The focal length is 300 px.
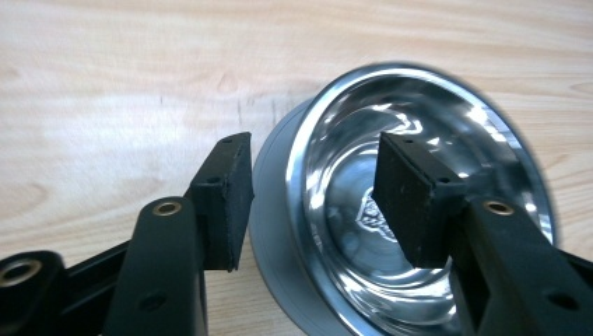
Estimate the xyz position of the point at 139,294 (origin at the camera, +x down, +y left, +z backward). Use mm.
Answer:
(22, 28, -53)

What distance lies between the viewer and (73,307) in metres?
0.062

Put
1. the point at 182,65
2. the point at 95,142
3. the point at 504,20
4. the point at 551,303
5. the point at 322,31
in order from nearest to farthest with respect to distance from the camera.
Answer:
the point at 551,303
the point at 95,142
the point at 182,65
the point at 322,31
the point at 504,20

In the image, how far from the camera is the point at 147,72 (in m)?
0.173

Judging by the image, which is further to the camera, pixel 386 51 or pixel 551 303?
pixel 386 51

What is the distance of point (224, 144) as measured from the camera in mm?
103

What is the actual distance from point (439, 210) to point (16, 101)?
197 mm

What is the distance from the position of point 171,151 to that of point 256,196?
0.052m

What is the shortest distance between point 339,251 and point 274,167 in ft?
0.187

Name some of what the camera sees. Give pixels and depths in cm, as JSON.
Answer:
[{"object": "bowl", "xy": [432, 105], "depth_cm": 16.0}]

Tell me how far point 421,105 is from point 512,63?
159 mm

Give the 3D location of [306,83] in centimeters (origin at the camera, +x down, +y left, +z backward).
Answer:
(-5.5, -0.7, -19.7)

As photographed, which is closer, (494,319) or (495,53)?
(494,319)

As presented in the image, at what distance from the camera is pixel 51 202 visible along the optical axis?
0.464 ft

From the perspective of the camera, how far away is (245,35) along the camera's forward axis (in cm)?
19.7

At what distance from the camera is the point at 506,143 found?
0.499ft

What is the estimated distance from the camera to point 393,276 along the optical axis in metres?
0.160

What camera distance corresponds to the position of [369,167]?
17.7 cm
